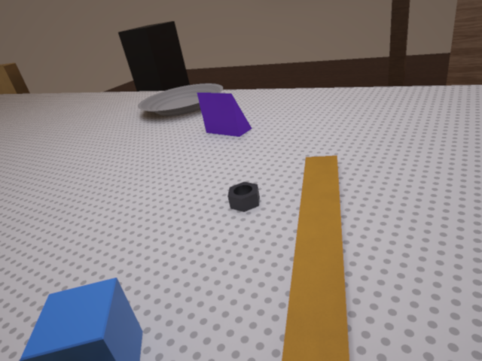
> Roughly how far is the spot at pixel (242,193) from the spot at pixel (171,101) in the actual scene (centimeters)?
40
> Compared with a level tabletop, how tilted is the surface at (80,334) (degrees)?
0
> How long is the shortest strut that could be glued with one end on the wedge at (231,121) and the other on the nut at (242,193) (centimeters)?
14
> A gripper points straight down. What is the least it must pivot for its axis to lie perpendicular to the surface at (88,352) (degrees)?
90
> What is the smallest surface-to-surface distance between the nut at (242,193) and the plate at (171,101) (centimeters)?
28
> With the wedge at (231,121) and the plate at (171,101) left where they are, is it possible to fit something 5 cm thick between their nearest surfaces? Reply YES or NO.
YES
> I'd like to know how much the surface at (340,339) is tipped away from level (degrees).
0
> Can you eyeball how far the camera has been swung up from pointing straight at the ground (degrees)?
61
